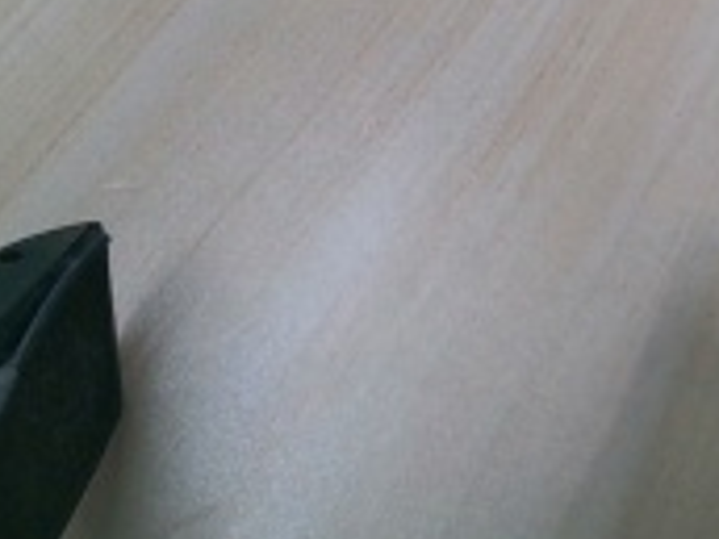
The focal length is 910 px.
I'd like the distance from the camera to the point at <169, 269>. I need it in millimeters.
It's 112 mm away.
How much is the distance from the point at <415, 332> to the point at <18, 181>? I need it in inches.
Close to 2.2 in.
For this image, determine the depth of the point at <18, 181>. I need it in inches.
The point at <18, 181> sits about 4.6 in away.
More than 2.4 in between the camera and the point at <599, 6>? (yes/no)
Yes
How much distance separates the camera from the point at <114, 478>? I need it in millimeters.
It's roughly 101 mm from the lens.
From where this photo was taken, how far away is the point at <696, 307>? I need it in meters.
It's roughly 0.110 m from the lens.
